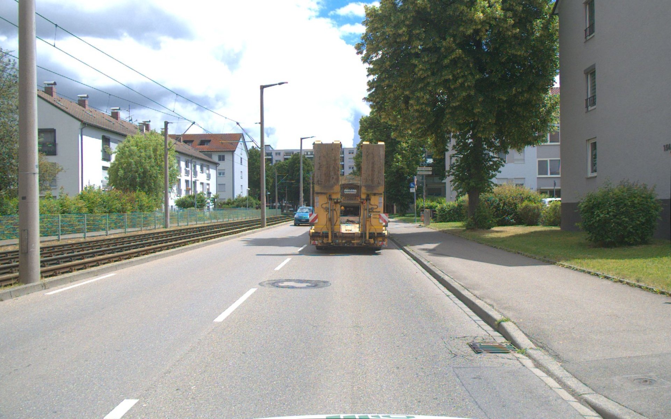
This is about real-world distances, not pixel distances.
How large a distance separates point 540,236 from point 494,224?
11.8 m

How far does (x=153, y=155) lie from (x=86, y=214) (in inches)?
687

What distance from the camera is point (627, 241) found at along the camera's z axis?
15515 millimetres

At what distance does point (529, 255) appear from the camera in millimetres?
15193

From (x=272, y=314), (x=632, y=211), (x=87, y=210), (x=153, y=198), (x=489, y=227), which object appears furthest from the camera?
(x=153, y=198)

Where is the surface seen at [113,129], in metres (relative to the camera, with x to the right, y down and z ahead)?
(-22.11, -7.09, 54.71)

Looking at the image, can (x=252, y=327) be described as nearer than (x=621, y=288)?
Yes

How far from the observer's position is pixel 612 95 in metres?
19.7

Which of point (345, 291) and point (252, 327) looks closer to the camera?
point (252, 327)

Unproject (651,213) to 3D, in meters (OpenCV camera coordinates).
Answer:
(8.25, 0.20, 15.00)

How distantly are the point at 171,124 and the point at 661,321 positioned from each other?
37.4m

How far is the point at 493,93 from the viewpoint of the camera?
24572 millimetres

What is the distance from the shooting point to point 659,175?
655 inches

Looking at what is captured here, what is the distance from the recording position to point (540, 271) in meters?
11.9

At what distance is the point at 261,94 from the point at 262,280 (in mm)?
29770

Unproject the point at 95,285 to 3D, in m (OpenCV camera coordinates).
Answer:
(-4.54, 1.41, 10.46)

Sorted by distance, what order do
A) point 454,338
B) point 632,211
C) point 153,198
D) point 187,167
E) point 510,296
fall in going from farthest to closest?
point 187,167 → point 153,198 → point 632,211 → point 510,296 → point 454,338

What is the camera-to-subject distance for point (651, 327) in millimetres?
6514

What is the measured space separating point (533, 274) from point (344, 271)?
4211 millimetres

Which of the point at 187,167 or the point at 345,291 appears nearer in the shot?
the point at 345,291

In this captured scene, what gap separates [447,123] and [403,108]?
3929mm

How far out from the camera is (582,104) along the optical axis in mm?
22422

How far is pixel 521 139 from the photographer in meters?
27.5
